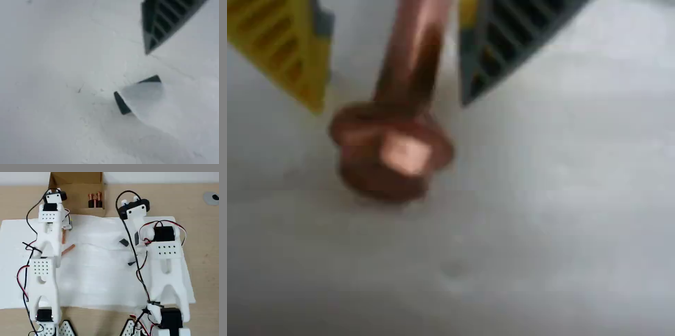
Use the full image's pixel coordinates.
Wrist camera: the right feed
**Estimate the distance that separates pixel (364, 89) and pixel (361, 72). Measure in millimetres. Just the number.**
7

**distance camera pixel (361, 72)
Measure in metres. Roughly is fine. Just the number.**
0.14

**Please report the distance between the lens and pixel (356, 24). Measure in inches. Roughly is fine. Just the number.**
5

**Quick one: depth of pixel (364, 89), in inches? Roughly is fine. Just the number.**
5

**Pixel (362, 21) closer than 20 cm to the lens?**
Yes

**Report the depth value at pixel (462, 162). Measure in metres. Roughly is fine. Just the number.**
0.14

